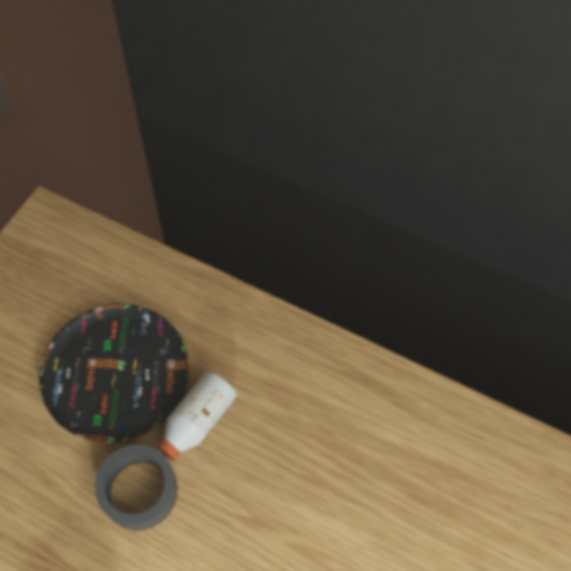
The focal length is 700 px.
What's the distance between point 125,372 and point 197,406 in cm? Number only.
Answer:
13.6
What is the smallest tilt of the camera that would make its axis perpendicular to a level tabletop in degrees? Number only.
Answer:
29
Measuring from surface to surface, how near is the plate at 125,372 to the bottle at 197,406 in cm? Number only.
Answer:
0.7
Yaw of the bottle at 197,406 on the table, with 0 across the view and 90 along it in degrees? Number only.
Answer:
55
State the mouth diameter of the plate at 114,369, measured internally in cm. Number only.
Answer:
20.6
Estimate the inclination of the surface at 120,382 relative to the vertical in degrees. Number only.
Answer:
90
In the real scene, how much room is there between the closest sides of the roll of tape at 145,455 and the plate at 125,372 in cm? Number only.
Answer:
1.8
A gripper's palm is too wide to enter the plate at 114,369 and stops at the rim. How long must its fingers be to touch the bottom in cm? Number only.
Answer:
1.2
